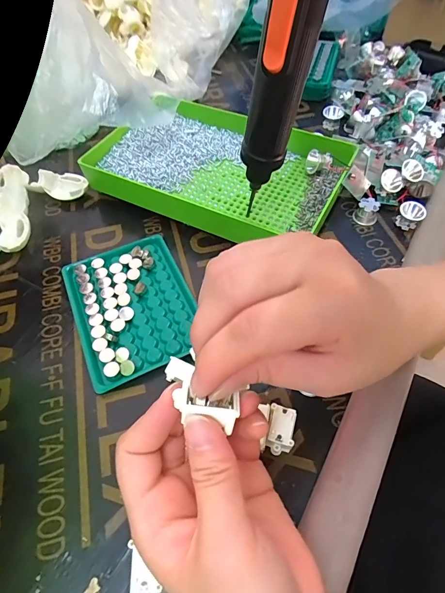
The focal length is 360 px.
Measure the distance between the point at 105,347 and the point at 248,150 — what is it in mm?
185

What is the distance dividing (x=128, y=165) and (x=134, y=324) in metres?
0.175

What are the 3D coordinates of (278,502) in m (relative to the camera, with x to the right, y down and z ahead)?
(0.029, 0.106, 0.184)

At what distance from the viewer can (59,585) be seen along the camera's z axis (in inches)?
7.92

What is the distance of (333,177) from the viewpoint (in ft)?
1.173

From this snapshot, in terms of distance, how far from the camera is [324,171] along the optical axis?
361 mm

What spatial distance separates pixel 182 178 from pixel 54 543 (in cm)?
31.9

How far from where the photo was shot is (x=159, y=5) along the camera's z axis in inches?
16.85

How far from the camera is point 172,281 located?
0.316 m

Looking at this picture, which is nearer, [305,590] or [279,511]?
[305,590]

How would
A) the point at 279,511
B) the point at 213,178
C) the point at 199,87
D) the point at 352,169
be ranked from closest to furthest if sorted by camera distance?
the point at 279,511 < the point at 352,169 < the point at 213,178 < the point at 199,87

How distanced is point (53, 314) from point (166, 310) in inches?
3.80

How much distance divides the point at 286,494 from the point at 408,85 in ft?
1.551

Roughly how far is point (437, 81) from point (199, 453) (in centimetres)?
52.4

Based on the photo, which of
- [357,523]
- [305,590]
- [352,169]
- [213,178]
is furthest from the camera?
[213,178]

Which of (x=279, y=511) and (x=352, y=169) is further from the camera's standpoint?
(x=352, y=169)

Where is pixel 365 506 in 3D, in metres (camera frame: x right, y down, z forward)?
(0.082, 0.120, 0.205)

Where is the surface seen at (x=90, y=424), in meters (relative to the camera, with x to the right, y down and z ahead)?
(-0.093, 0.090, 0.252)

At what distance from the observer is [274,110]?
24.4 cm

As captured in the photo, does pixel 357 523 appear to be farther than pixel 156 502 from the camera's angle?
Yes

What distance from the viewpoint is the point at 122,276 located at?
312 mm

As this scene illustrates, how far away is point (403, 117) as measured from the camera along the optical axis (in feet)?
1.290

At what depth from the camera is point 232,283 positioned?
0.145 m
